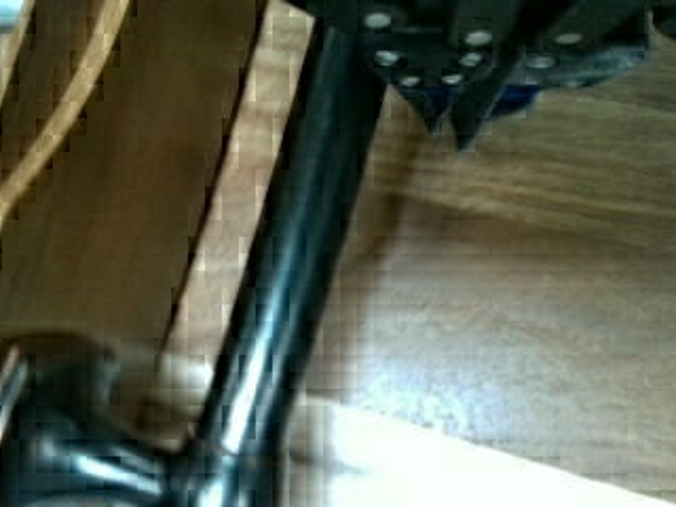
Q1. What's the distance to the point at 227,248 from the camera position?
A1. The point at 227,248 is at a depth of 0.222 m.

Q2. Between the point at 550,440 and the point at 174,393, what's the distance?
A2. The 3D distance between the point at 550,440 and the point at 174,393 comes to 0.119 m.

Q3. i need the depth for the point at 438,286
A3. The camera sees the point at 438,286 at a depth of 0.212 m.

